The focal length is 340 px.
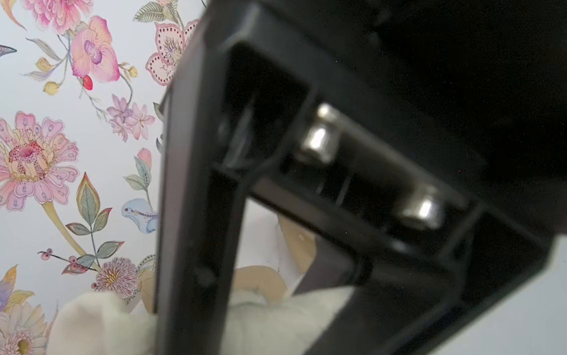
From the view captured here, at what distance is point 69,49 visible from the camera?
494 mm

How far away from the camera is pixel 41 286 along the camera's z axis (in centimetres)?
44.7

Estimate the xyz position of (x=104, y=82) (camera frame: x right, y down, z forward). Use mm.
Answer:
(-310, -156, 550)

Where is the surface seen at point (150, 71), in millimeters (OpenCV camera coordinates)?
(-258, -192, 631)

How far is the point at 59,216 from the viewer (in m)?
0.477

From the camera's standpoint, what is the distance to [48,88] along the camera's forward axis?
1.524 ft

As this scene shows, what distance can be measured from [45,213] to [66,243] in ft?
0.193

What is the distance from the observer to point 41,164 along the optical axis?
452mm

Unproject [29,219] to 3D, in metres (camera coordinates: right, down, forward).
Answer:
(-0.382, 0.056, 0.436)

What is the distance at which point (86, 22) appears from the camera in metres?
0.519

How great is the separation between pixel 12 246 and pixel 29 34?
29.3 centimetres

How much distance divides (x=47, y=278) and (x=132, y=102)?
32.8 centimetres

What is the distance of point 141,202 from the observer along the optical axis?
62.2cm

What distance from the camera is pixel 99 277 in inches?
21.13

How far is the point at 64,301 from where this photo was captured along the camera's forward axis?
0.480 meters

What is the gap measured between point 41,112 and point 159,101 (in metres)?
0.234

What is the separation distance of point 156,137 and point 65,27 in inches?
9.18
